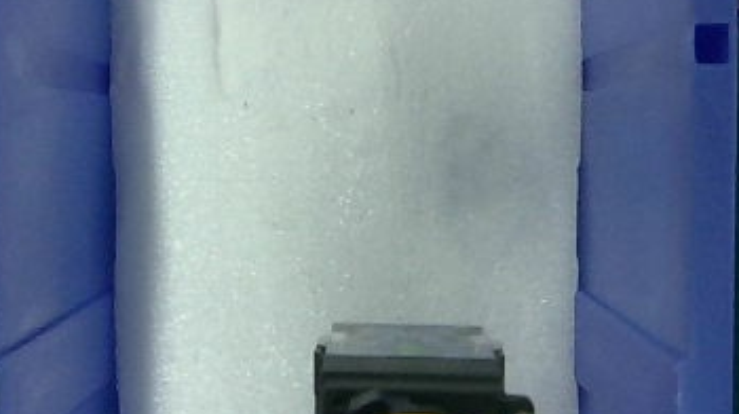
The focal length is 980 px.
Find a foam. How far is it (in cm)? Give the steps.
Location: (349, 96)
Opposite edges: (119, 234), (575, 234)
Apparent size = 575 - 119 = 456 px
Real size ~ 16.6 cm
Depth = focal length * real size / apparent size = 980 * 16.6 / 456 = 35.7 cm
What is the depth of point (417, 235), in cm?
35.5
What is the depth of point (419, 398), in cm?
17.0
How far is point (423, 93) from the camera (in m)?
0.356
